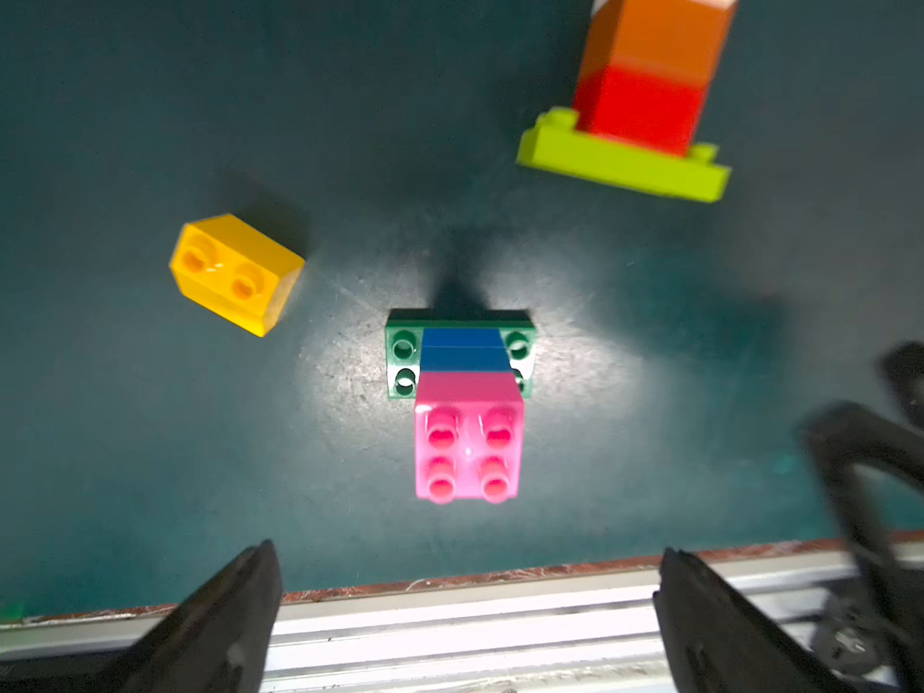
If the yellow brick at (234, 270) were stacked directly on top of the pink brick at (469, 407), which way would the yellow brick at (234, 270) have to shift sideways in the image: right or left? right
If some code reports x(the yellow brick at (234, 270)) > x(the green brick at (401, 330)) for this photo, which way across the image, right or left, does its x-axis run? left
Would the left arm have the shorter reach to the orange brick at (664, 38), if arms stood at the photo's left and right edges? no
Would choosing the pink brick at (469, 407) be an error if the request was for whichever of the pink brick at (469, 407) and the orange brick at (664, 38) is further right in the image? yes
